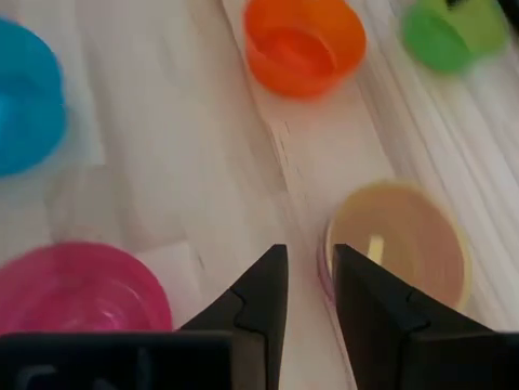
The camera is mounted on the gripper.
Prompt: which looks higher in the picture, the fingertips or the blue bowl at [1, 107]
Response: the blue bowl at [1, 107]

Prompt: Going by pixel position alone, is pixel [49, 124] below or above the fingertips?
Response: above

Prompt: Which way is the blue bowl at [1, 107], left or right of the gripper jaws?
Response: left

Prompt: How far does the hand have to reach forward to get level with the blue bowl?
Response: 0.183 metres

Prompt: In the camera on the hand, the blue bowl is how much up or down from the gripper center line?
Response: up by 0.026 metres

